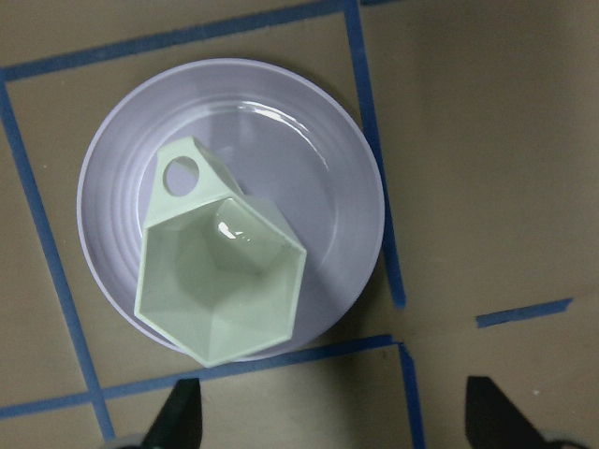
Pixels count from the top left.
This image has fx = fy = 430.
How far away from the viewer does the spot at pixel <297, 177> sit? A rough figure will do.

0.30 metres

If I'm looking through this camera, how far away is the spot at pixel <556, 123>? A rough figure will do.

0.30 metres

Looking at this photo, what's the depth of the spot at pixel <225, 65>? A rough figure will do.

0.26 metres

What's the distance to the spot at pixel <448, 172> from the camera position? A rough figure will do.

0.30 metres

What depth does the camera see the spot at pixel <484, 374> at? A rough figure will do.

0.33 metres

